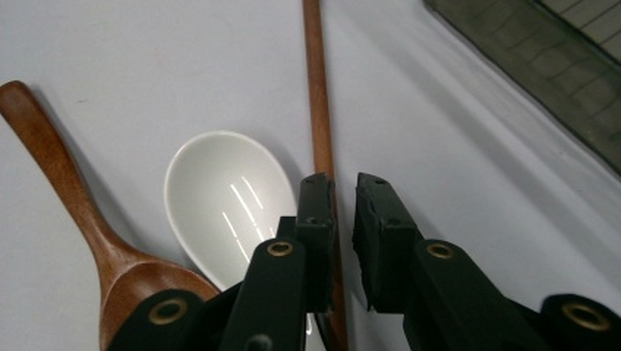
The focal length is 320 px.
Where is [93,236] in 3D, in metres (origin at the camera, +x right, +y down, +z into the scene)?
(-0.078, 0.022, 0.114)

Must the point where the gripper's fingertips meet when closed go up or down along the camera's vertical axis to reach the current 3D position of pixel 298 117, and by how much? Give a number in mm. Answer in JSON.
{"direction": "up", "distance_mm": 31}

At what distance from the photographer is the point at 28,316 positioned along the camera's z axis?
0.12 metres

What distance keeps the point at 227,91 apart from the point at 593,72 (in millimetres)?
134

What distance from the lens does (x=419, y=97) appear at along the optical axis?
132 mm

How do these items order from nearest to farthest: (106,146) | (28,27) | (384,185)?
1. (384,185)
2. (106,146)
3. (28,27)

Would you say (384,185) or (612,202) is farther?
(612,202)

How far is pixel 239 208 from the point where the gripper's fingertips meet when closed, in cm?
3.4

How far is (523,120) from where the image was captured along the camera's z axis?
0.405 ft

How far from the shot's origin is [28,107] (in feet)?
0.46

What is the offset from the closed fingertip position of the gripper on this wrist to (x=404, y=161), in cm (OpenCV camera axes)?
(2.8, -1.2, 1.0)

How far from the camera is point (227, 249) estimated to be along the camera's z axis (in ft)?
0.33

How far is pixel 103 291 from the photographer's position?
107mm

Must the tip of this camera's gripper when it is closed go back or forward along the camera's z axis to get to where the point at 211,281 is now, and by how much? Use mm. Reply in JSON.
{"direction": "back", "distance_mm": 22}

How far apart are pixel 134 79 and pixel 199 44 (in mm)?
35

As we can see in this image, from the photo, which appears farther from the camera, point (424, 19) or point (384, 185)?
point (424, 19)

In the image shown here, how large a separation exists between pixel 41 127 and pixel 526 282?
198 mm

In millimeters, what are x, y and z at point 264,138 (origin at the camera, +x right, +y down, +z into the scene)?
(-19, -15, 132)

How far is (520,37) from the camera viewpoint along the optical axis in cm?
11.4

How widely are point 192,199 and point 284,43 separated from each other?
0.281 ft

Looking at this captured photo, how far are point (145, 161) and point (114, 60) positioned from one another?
0.06 m

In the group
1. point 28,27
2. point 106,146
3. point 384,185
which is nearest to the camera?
point 384,185

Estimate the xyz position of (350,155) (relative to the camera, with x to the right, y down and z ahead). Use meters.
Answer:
(0.016, -0.008, 0.126)

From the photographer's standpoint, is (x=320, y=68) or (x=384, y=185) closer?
(x=384, y=185)

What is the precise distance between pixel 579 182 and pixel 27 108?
22.7cm

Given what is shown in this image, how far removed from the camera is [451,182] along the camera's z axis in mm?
118

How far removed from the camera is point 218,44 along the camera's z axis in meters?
0.15
